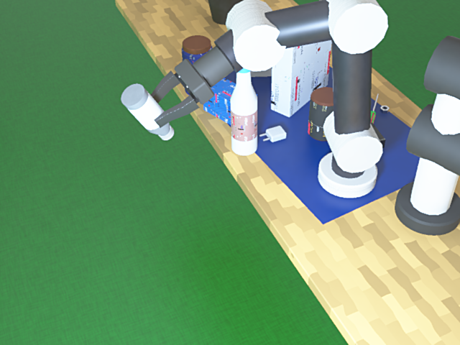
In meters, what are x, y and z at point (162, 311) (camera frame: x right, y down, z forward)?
(-0.203, 0.421, 1.871)

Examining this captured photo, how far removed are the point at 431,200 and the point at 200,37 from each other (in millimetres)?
706

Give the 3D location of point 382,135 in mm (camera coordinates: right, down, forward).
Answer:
(366, -89, 1484)

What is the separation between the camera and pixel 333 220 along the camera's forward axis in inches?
50.47

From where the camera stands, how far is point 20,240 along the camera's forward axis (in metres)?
2.101

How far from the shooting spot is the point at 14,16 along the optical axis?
3.301 meters

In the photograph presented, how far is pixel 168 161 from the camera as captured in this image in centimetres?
238.8

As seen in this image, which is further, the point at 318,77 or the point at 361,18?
the point at 318,77

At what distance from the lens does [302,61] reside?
148.0cm

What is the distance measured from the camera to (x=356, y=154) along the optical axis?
1257mm

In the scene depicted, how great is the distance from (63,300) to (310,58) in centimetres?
105.8

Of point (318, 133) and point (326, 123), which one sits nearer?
point (326, 123)

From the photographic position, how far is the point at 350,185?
130.5 cm

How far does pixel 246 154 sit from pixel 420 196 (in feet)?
1.350

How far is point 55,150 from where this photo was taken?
8.049ft

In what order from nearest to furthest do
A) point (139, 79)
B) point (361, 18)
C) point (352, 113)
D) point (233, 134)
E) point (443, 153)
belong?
point (361, 18), point (443, 153), point (352, 113), point (233, 134), point (139, 79)

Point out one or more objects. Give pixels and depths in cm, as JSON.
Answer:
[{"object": "bottle", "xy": [244, 115], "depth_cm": 136.5}, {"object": "plug", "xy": [274, 134], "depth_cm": 146.9}]

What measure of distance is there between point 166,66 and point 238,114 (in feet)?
1.485
